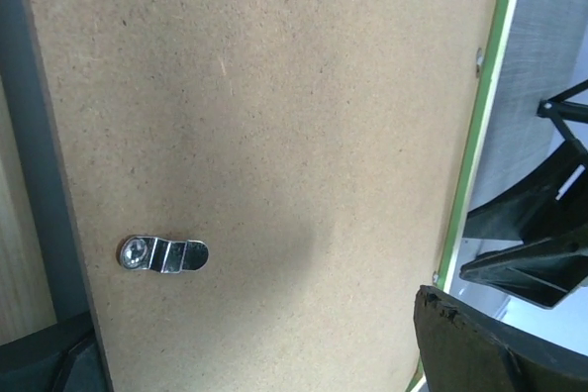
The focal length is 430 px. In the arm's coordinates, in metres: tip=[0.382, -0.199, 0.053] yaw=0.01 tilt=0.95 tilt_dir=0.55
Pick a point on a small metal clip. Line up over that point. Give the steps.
Small metal clip: pixel (150, 252)
Going straight down, the gripper lands at: (250, 272)
Error right in the image ≈ -0.042 m
Error up in the image ≈ 0.026 m
Image right, in the arm's axes = (cos(yaw), sin(yaw)) = (cos(0.01), sin(0.01)) = (1.000, 0.010)
Image up, in the arm's axes = (-sin(yaw), cos(yaw)) = (-0.010, 1.000)
Move = error right × image right + error up × image up = -0.042 × (1.000, 0.010) + 0.026 × (-0.010, 1.000) = (-0.042, 0.026) m
Goal = tip + move = (0.382, -0.199) + (-0.042, 0.026) = (0.340, -0.173) m
Distance to move = √((-0.042)² + 0.026²) = 0.049 m
Already lined up (within 0.02 m)? 0.049 ≥ 0.02, so no
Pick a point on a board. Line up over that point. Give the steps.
Board: pixel (261, 119)
Going straight down, the gripper lands at: (250, 272)
Error right in the image ≈ 0.008 m
Error up in the image ≈ 0.055 m
Image right, in the arm's axes = (cos(yaw), sin(yaw)) = (cos(0.01), sin(0.01)) = (1.000, 0.010)
Image up, in the arm's axes = (-sin(yaw), cos(yaw)) = (-0.010, 1.000)
Move = error right × image right + error up × image up = 0.008 × (1.000, 0.010) + 0.055 × (-0.010, 1.000) = (0.007, 0.055) m
Goal = tip + move = (0.382, -0.199) + (0.007, 0.055) = (0.389, -0.144) m
Distance to move = √(0.007² + 0.055²) = 0.055 m
Already lined up (within 0.02 m)? 0.055 ≥ 0.02, so no
